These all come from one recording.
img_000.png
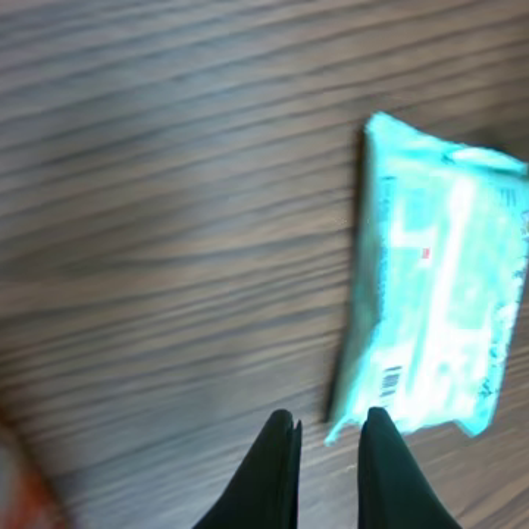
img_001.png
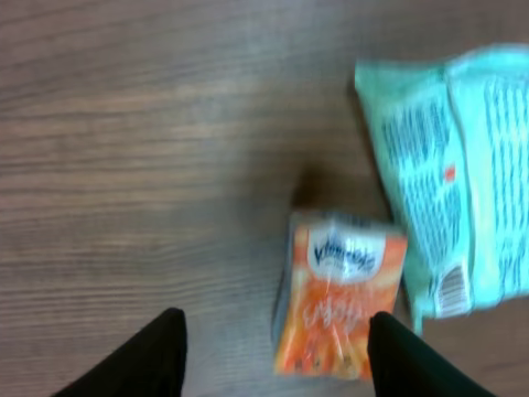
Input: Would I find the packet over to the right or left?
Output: right
